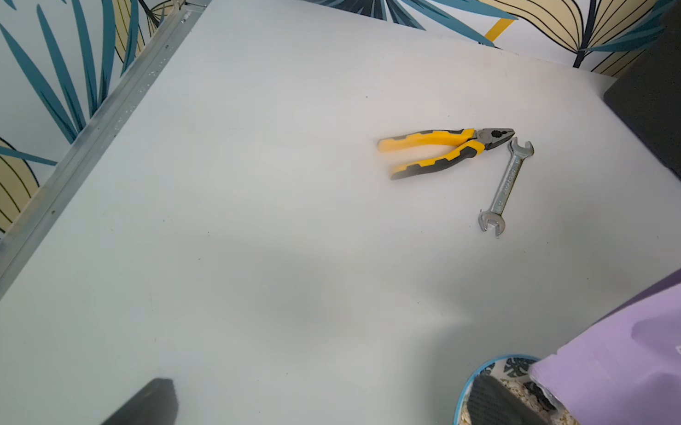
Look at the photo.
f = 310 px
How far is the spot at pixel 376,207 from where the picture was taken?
Roughly 13.3 inches from the viewpoint.

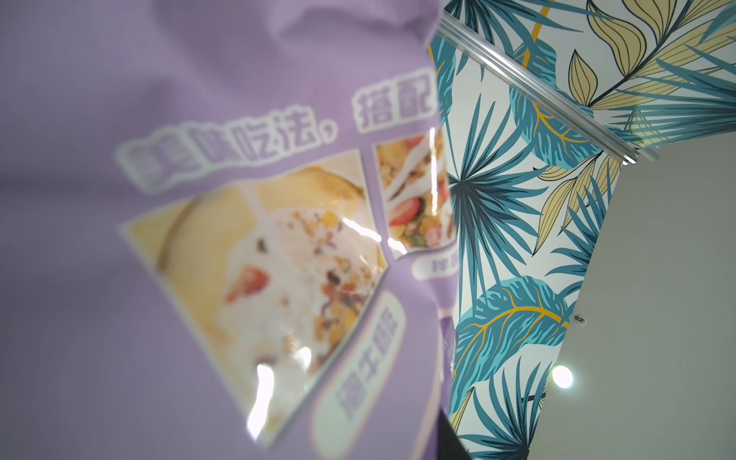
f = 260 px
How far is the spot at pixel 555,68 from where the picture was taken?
Roughly 24.5 inches from the viewpoint.

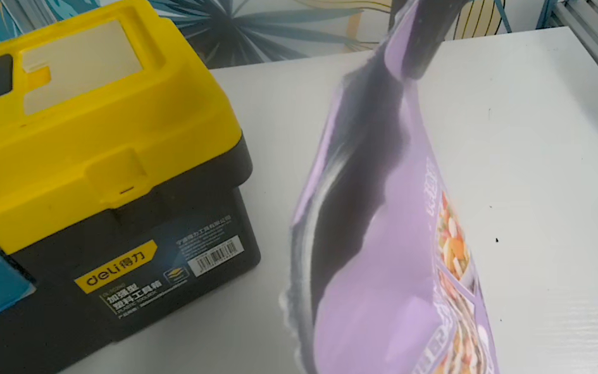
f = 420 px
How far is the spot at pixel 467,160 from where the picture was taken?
Roughly 16.3 inches from the viewpoint.

